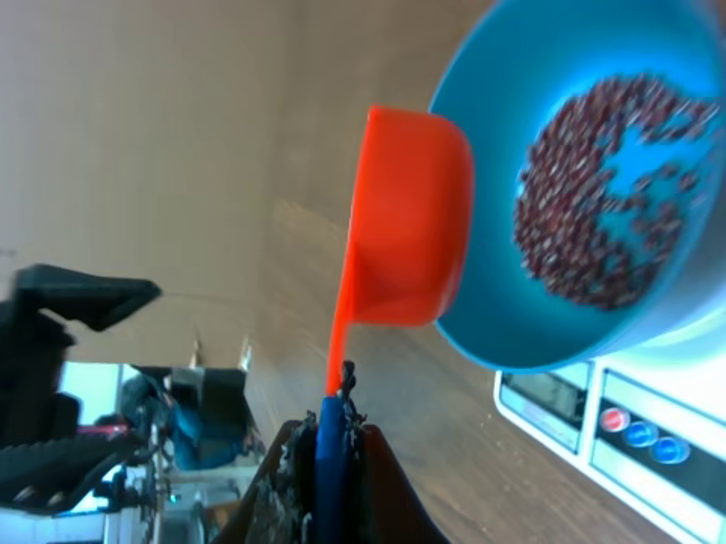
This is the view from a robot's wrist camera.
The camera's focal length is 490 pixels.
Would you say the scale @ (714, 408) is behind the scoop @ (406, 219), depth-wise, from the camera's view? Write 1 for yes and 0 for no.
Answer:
1
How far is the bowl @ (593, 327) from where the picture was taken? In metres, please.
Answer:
0.229 m
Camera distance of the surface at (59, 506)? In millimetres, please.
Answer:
267 mm
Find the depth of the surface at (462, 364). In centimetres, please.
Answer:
38.9 cm
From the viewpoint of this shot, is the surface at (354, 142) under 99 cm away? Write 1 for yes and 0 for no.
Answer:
1
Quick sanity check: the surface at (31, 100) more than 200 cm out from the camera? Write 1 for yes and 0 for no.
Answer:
0
